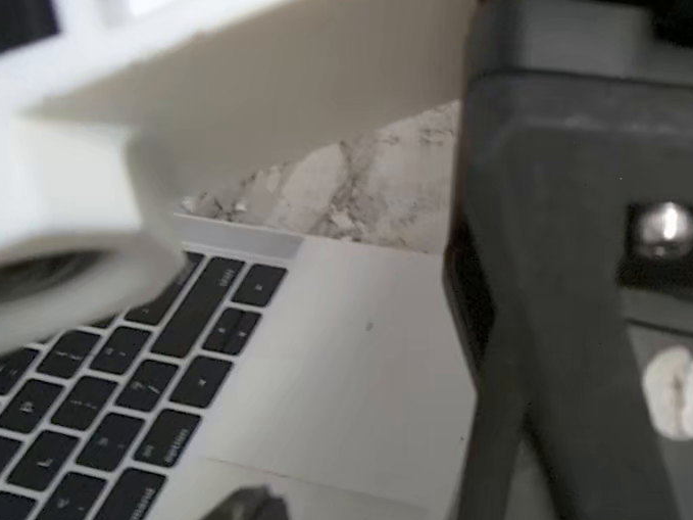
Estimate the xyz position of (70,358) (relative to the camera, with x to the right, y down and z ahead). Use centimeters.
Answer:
(-9.2, 3.0, 31.5)

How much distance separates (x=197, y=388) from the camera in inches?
11.39

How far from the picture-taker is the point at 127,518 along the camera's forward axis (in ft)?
0.888

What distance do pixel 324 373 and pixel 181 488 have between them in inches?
2.02

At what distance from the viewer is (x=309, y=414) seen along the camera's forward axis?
0.268m

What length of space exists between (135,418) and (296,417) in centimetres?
5.7

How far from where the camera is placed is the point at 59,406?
304 mm

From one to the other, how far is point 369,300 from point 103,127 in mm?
191

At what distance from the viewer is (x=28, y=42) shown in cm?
9.9

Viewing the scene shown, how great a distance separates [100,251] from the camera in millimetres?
104

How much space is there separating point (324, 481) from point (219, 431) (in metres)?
0.043

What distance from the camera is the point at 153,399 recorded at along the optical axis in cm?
29.2

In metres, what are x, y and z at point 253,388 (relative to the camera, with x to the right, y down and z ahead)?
(-0.027, 0.041, 0.281)

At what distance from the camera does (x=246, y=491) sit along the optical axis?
0.356 feet

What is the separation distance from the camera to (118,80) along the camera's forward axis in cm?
9.5

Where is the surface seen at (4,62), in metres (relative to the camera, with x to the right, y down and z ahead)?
(-0.036, -0.022, 0.094)
